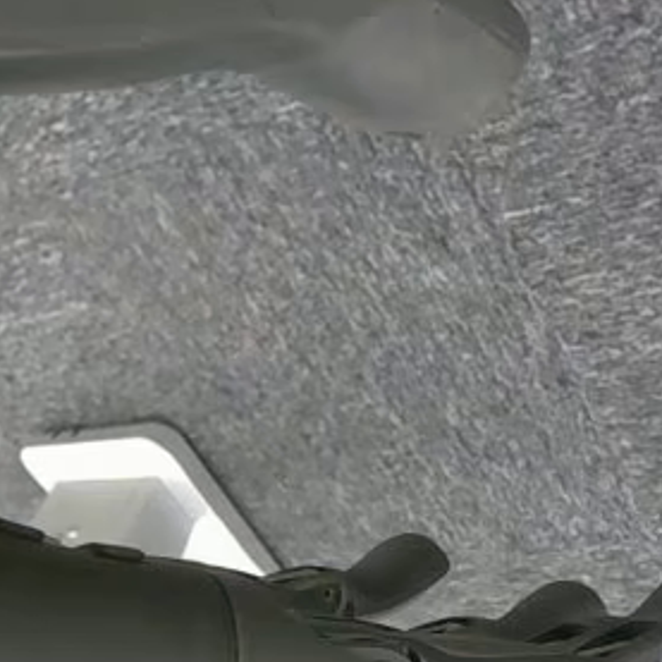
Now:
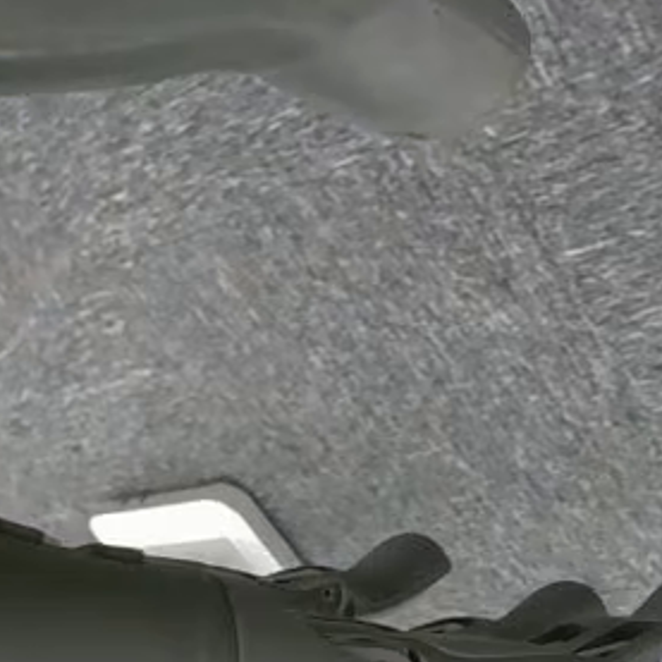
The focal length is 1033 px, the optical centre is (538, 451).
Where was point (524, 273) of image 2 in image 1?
[462, 232]
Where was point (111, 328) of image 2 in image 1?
[47, 259]
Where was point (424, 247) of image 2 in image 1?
[364, 199]
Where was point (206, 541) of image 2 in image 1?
[137, 479]
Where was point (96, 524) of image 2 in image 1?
[27, 456]
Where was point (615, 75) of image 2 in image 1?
[558, 41]
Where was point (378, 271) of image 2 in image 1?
[318, 220]
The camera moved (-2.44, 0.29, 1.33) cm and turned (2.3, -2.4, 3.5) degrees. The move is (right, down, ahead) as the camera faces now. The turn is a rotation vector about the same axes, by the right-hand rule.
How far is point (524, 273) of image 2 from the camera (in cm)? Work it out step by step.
In image 1: (462, 232)
Lens distortion: small
Corrected for the turn = (462, 232) rotated by (-2.3, 2.4, -3.5) degrees = (494, 279)
Disparity in x = 494 - 524 = -30 px
Pixels from centre = 494 - 538 = -44 px
Depth = (focal length × move right - pixels from centre × move ahead) / disparity = (1033 × (-2.44) - (-44) × 1.33) / (-30) = (-2520.52 - (-58.52)) / (-30) = -2462 / (-30) = 82.1 cm
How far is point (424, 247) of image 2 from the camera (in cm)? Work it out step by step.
In image 1: (364, 199)
Lens distortion: small
Corrected for the turn = (364, 199) rotated by (-2.3, 2.4, -3.5) degrees = (396, 254)
Disparity in x = 396 - 424 = -28 px
Pixels from centre = 396 - 538 = -142 px
Depth = (focal length × move right - pixels from centre × move ahead) / disparity = (1033 × (-2.44) - (-142) × 1.33) / (-28) = (-2520.52 - (-188.86)) / (-28) = -2331.66 / (-28) = 83.3 cm
